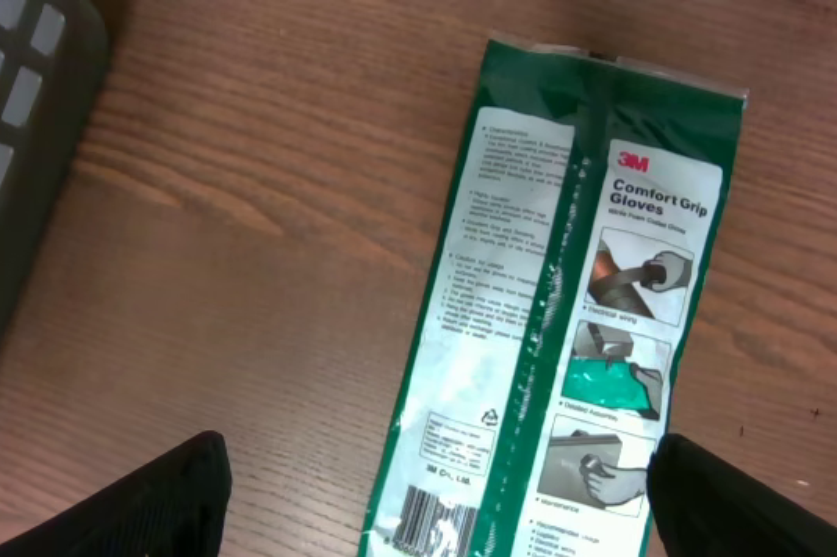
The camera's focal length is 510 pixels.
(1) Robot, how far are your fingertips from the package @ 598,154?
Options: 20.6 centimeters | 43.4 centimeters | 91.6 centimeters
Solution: 20.6 centimeters
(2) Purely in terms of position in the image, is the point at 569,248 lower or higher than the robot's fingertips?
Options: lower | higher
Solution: higher
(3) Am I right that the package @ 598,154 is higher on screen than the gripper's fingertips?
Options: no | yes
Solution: yes
